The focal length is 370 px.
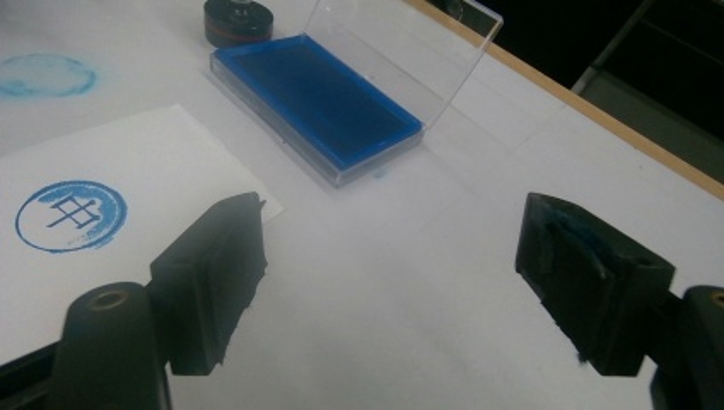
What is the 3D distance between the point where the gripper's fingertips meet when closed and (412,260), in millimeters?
96

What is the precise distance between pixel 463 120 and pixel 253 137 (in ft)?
0.582

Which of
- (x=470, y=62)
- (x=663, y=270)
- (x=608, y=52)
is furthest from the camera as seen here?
(x=608, y=52)

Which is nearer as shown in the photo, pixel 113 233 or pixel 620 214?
pixel 113 233

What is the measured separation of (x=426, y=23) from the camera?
25.8 cm

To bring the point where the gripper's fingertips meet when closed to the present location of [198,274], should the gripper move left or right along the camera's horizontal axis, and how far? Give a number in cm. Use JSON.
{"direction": "left", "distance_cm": 3.7}

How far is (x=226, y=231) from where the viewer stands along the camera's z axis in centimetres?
7.6

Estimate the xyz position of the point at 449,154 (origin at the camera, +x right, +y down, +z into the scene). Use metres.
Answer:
(0.066, -0.037, 0.278)

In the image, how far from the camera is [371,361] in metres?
0.161

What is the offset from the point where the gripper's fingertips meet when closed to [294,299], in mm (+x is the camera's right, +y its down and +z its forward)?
(-39, 37, 58)

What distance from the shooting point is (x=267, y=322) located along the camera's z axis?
16.0 cm

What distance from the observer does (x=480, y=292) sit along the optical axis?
0.201 m

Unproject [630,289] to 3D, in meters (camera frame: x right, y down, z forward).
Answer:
(0.048, 0.015, 0.065)

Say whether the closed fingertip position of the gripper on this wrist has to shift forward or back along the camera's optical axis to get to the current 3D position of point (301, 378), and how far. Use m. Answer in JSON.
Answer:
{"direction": "forward", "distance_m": 0.037}

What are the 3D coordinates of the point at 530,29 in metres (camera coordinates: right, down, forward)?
(0.710, -0.735, 1.551)

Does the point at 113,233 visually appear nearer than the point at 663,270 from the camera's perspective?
No

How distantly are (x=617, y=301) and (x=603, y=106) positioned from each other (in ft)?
5.786

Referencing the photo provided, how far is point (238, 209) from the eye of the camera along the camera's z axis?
0.279ft

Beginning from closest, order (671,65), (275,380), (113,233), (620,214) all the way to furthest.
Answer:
1. (275,380)
2. (113,233)
3. (620,214)
4. (671,65)

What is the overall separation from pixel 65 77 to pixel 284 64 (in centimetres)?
13.4

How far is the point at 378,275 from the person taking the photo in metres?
0.191

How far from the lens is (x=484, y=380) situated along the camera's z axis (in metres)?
0.169

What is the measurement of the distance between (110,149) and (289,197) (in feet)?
0.322

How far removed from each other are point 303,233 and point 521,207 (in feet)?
0.515

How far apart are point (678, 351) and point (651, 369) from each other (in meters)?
0.182

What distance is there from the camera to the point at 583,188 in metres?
0.297
